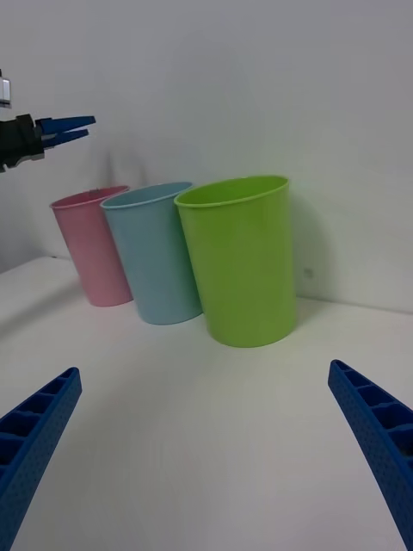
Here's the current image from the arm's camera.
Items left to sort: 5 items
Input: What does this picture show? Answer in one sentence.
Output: Three open bins, one pink, one light blue and one green, stand in a row on a white surface against a pale wall, with parts of robot grippers in view.
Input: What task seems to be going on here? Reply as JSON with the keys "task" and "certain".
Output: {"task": "possibly sorting items into the coloured bins", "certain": false}
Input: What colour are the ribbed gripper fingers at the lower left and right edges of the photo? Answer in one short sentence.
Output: They are dark blue.
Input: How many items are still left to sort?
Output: 5 items
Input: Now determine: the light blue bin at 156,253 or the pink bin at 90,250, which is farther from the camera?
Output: the pink bin
